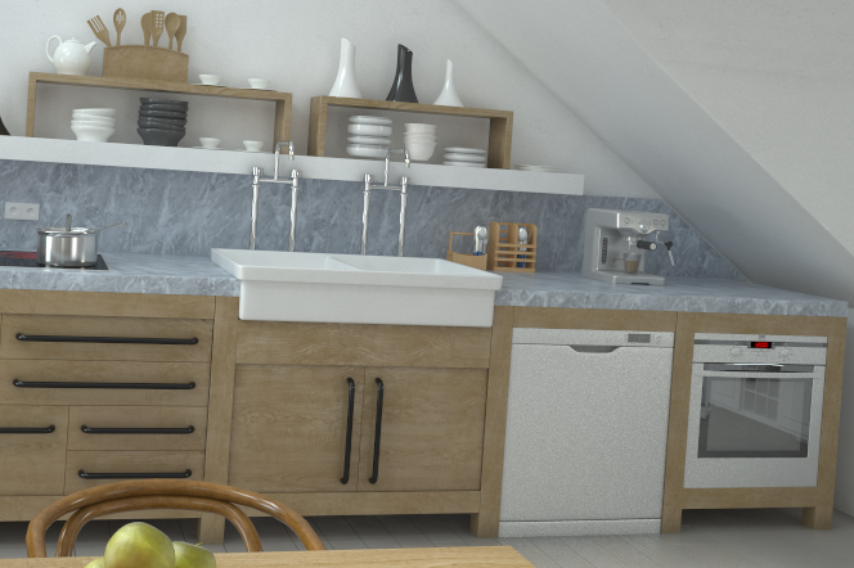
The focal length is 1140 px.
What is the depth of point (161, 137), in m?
4.796
